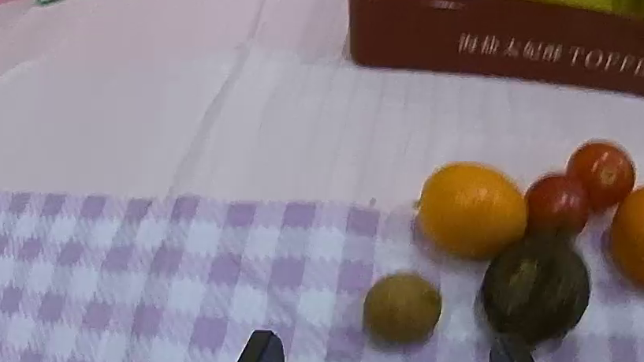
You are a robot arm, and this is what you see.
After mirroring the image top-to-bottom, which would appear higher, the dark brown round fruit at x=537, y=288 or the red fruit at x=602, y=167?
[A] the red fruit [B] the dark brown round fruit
[B]

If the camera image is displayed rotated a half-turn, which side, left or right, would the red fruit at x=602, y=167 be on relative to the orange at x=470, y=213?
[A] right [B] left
[B]

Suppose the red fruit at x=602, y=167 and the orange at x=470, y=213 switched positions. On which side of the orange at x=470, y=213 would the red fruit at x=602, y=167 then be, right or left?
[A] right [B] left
[B]

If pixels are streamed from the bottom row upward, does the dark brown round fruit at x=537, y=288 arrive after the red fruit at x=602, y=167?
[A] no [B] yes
[A]

